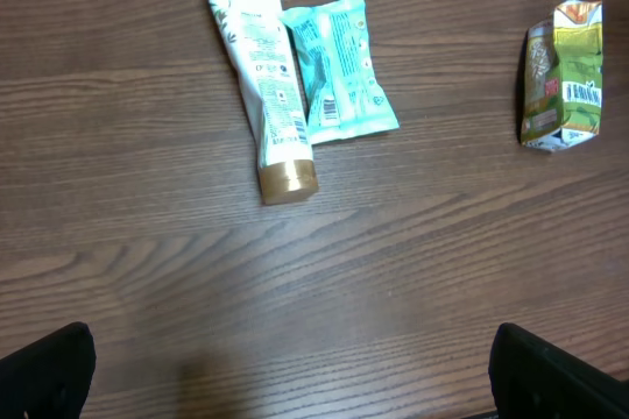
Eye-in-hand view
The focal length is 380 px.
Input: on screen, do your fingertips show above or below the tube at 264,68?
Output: The fingertips appear below the tube at 264,68 in the frame.
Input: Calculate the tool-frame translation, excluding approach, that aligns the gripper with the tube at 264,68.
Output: Shift 1.7 cm left and 4.0 cm up.
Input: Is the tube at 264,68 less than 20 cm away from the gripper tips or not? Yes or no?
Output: no
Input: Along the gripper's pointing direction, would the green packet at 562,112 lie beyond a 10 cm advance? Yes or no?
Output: yes
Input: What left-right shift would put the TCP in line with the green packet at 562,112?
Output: About 24.5 cm right.
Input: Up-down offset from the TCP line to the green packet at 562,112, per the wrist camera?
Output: Roughly 0.4 cm up.
